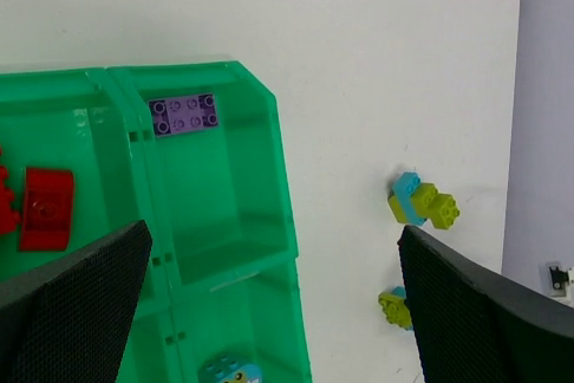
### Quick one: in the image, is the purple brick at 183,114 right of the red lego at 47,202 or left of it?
Right

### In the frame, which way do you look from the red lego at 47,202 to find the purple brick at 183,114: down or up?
Up

